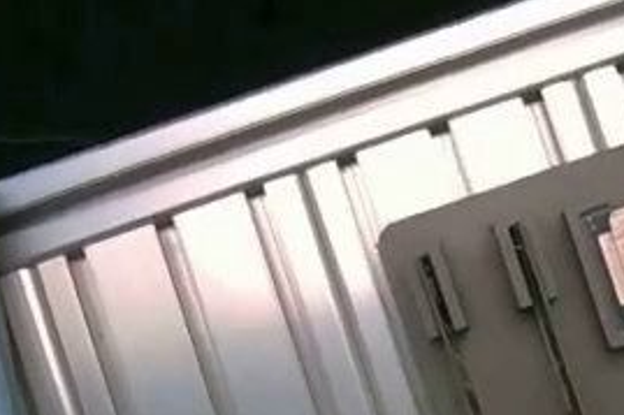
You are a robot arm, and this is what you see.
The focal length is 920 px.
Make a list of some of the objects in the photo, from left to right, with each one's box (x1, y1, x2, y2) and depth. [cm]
- black plastic part: [415, 248, 469, 341]; 34.7 cm
- black plastic part: [494, 223, 557, 311]; 34.6 cm

